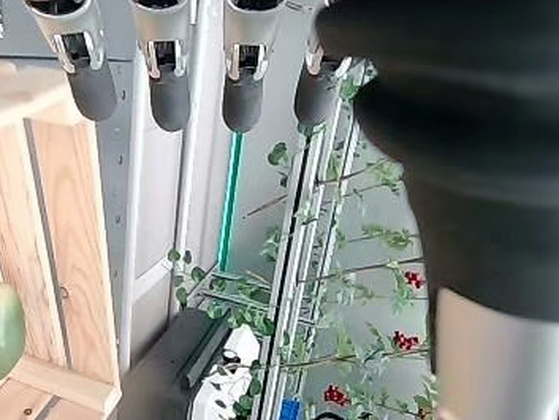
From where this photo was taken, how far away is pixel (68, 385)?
around 0.440 metres
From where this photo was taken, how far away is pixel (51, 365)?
around 0.445 metres
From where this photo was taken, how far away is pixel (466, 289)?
around 0.069 metres
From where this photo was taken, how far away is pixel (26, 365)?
around 0.446 metres
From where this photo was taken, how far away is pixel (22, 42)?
around 0.461 metres
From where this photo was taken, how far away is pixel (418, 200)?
around 0.070 metres
